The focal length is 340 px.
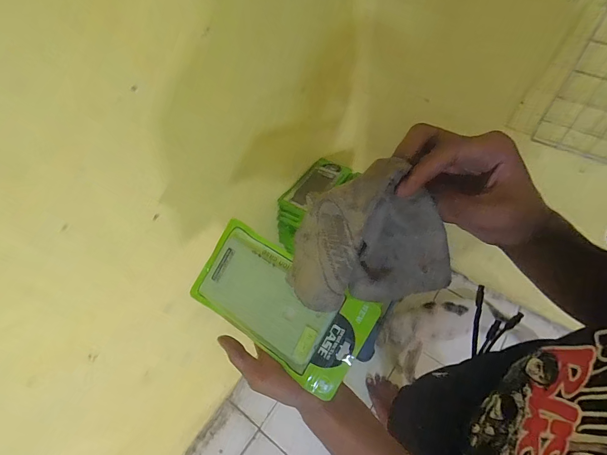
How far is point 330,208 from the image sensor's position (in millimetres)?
261

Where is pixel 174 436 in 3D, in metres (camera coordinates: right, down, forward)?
(-0.480, 0.779, 1.265)

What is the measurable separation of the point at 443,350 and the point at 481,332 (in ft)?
0.585

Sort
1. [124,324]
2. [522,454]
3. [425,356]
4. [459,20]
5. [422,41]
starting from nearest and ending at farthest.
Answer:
[522,454], [124,324], [459,20], [422,41], [425,356]

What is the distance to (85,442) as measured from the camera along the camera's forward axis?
0.816 m

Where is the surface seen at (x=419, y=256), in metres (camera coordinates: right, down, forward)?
(0.099, 0.025, 0.289)

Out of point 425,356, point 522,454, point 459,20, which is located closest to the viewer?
point 522,454

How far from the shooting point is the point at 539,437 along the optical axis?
0.291 metres

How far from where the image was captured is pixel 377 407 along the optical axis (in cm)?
128.8

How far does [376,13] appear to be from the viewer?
0.844 metres

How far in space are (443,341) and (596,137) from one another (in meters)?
0.907

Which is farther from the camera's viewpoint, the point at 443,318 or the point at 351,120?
the point at 443,318

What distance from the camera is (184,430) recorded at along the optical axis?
128.2 centimetres

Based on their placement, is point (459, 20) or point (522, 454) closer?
point (522, 454)

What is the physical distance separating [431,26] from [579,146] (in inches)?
17.91

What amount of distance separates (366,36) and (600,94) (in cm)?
54.9

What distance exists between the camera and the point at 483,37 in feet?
2.735

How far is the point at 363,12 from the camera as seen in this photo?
2.793 ft

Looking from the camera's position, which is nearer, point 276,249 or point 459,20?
point 276,249

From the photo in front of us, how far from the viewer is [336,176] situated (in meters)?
0.980

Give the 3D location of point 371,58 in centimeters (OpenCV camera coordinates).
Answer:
(19.8, -49.3, 99.3)

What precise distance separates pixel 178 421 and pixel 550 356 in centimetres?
133.0
